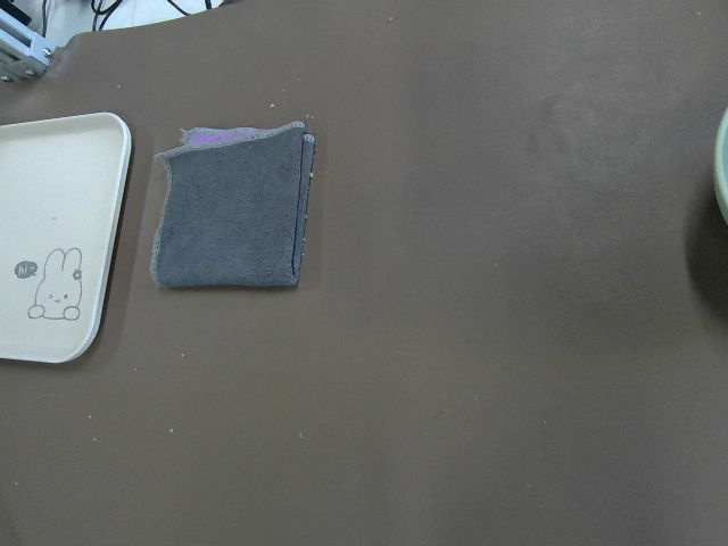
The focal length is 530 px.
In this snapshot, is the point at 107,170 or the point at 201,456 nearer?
the point at 201,456

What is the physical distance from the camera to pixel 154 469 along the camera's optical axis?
0.386 m

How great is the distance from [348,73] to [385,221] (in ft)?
0.416

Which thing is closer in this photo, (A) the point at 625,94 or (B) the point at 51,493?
(A) the point at 625,94

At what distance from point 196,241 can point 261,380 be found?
0.120 meters

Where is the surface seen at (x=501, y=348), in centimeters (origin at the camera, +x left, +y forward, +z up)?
(-8.3, 32.3, -4.7)

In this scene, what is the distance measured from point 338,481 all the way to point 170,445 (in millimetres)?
135

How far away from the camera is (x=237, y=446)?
0.368 m

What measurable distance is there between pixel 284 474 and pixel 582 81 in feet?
1.068

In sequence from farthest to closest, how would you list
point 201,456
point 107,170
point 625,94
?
point 107,170, point 201,456, point 625,94

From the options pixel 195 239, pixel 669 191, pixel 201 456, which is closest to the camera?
pixel 669 191

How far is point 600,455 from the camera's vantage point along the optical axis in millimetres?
292

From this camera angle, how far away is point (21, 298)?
469mm

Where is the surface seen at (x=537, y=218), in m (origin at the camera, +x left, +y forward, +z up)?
(-0.109, 0.333, 0.033)

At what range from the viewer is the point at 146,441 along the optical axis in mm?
394

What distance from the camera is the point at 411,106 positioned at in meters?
0.382

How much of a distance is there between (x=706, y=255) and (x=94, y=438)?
0.442 meters

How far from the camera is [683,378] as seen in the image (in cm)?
28.7

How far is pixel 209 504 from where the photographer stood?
36.5 cm

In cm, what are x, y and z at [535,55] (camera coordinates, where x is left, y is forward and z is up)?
(-11.6, 35.9, 14.8)

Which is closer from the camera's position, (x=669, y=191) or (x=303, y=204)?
(x=669, y=191)

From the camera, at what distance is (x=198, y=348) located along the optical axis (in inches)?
15.60

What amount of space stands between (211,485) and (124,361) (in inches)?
4.89
